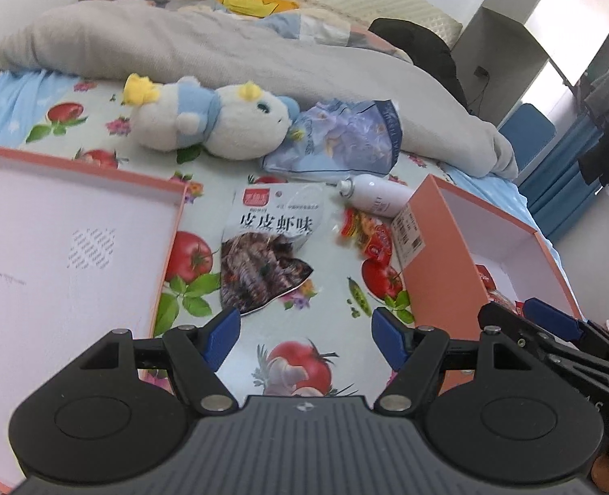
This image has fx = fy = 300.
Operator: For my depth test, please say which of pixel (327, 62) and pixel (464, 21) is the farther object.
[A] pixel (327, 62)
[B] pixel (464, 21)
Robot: [B]
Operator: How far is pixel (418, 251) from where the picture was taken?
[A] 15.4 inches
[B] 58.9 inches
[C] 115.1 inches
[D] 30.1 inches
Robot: [A]
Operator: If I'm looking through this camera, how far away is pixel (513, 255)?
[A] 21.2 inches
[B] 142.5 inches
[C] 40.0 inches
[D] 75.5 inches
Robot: [A]
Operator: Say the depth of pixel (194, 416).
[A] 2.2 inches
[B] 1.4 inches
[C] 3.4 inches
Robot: [A]
